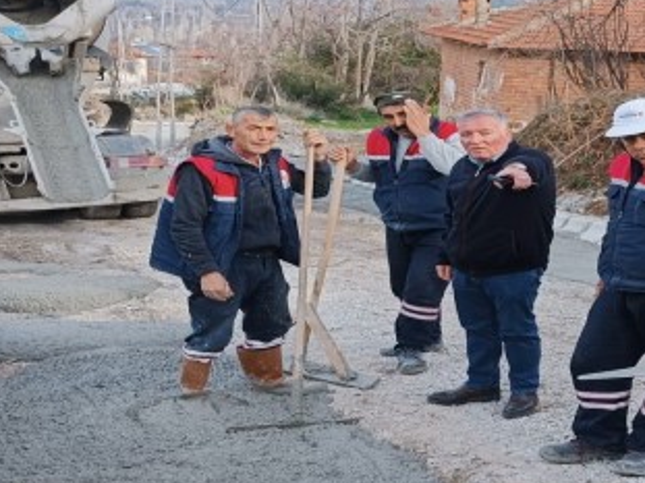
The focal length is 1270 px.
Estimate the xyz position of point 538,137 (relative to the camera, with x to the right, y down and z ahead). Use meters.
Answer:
(2.90, -1.40, 16.97)

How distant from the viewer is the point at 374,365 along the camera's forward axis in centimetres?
737

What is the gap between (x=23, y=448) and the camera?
5.95 meters

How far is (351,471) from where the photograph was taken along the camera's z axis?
5.29m

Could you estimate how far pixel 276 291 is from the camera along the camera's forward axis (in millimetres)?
6634

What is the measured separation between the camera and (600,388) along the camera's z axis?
5183 mm

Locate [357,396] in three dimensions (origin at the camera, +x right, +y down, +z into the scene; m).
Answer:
(0.18, 0.80, 6.59)

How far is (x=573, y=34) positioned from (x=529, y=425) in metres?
15.7

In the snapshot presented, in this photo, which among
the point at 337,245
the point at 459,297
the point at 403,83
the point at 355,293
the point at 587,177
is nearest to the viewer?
the point at 459,297

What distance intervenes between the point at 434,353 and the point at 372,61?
118 ft

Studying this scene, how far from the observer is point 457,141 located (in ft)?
22.8

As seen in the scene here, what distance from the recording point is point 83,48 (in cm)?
1397

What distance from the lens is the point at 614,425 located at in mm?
5212

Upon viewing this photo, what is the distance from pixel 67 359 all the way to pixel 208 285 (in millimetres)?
1819

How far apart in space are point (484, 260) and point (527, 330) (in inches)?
15.7

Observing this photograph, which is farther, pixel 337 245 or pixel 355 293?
pixel 337 245

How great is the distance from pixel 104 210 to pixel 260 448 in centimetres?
929

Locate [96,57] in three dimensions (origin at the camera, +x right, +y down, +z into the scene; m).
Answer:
(-2.52, -2.06, 14.43)

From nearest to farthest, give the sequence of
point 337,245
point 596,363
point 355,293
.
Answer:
point 596,363
point 355,293
point 337,245

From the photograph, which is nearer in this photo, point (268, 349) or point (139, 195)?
point (268, 349)

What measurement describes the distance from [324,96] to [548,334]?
31.1 metres

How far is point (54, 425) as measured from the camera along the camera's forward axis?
6239mm

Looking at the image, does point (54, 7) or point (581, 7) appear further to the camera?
point (581, 7)
